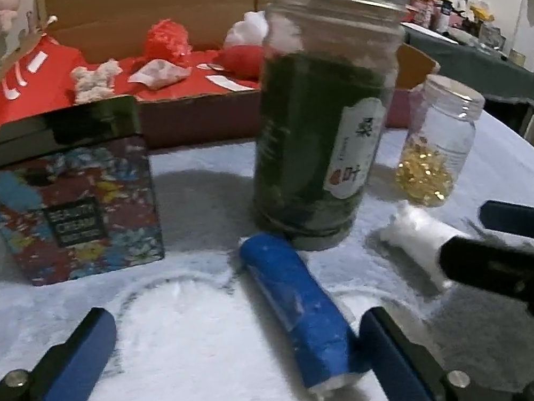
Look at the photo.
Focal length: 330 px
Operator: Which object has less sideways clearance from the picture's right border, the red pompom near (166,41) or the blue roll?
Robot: The blue roll.
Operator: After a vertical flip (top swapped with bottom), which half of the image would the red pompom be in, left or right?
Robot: Left.
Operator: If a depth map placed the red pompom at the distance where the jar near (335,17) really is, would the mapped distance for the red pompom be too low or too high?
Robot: Too low.
